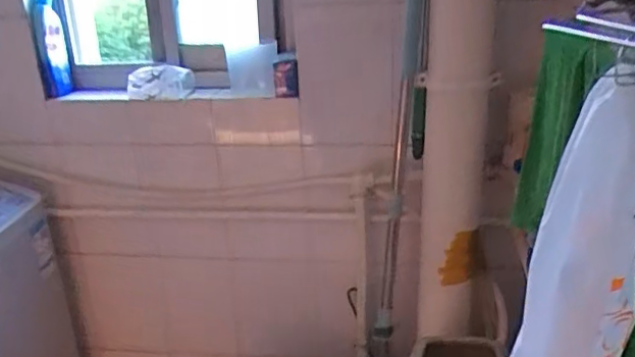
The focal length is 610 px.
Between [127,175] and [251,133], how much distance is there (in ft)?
1.090

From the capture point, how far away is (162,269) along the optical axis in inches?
59.35

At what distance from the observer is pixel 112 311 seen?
1594mm

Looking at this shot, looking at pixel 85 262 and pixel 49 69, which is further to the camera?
pixel 85 262

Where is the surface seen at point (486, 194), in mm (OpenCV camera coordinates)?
(382, 36, 1386)

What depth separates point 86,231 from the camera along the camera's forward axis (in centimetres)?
150.2

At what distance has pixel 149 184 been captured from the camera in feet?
4.736

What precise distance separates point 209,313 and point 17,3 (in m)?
0.869

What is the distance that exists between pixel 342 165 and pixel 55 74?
72.5cm

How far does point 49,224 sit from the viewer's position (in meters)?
1.524

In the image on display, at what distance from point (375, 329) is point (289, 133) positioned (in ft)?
1.552

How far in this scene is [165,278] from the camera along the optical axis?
1523mm

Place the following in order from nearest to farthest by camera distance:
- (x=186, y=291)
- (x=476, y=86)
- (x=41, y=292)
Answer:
1. (x=476, y=86)
2. (x=41, y=292)
3. (x=186, y=291)

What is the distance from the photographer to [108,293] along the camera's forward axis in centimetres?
157.4

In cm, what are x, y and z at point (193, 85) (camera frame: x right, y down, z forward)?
(-29.3, -21.9, 141.3)

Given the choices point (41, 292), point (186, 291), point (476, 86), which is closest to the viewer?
point (476, 86)

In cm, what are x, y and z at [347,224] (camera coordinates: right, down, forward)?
(6.7, 10.6, 138.6)

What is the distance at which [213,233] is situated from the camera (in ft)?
4.745

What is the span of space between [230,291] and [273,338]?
17.7 cm

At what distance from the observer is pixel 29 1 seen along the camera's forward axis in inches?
52.30

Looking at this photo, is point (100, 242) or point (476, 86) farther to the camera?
point (100, 242)

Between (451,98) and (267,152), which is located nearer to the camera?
(451,98)

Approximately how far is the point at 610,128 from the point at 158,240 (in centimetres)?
124.6
